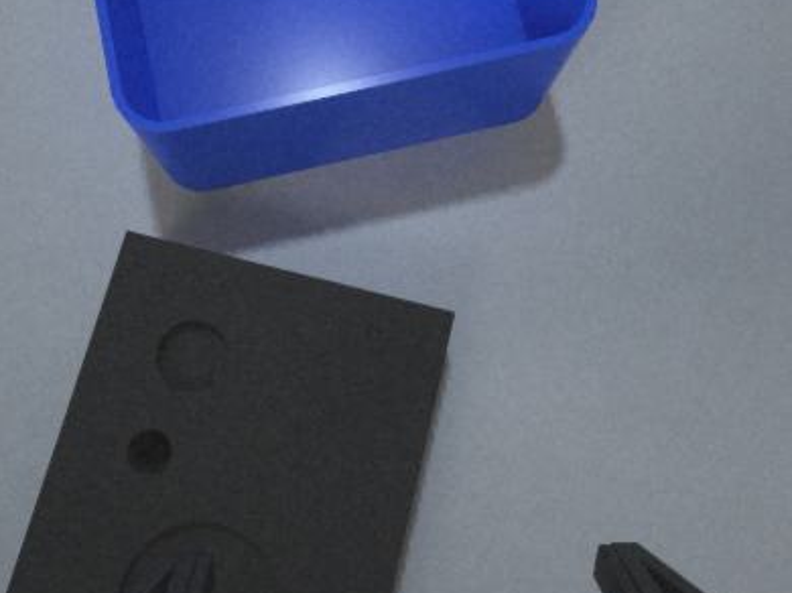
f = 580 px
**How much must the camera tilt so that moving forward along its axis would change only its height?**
Around 12 deg.

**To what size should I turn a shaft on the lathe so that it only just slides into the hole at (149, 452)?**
Around 1 cm.

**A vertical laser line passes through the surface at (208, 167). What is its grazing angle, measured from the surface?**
Around 0 deg.

